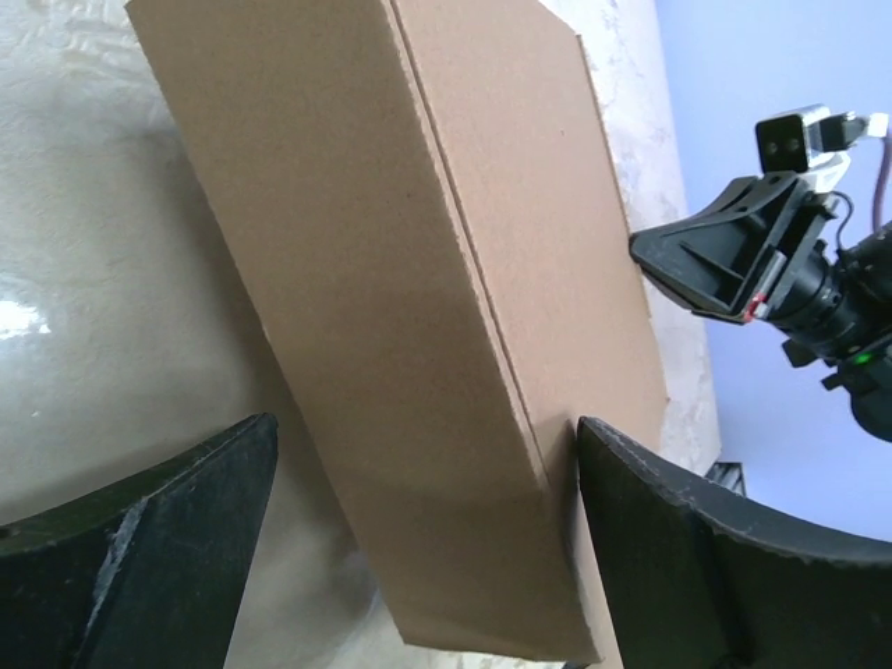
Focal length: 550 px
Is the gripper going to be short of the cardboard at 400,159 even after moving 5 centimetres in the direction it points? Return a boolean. false
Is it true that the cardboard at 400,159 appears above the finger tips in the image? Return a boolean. true
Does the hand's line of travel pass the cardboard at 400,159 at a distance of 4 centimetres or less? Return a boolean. false
